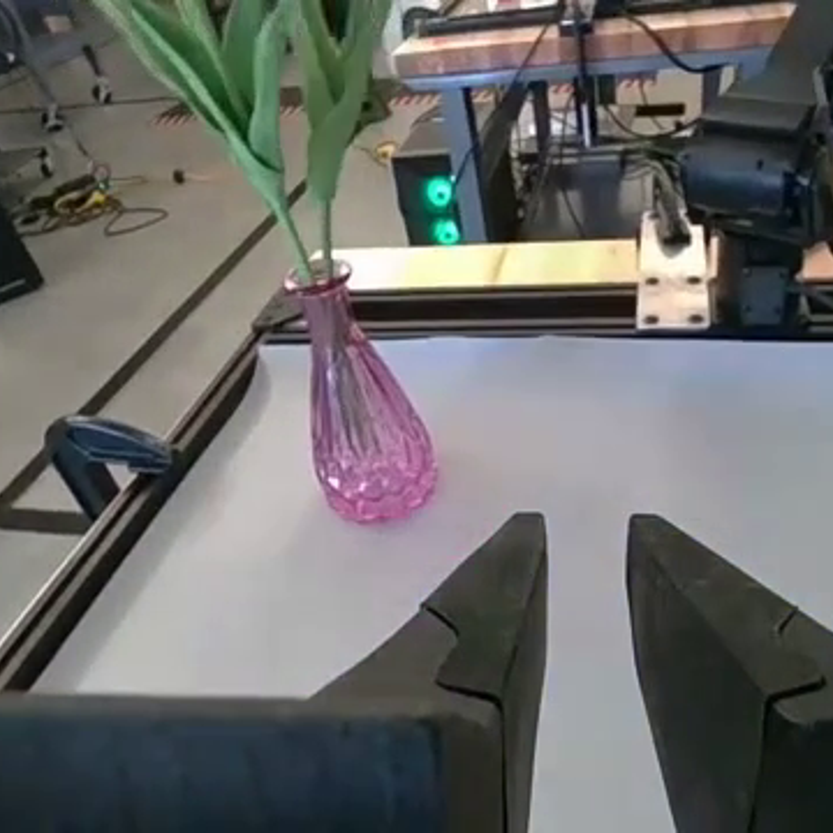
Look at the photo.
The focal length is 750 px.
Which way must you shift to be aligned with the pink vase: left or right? left
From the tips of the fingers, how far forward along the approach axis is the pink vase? 281 mm
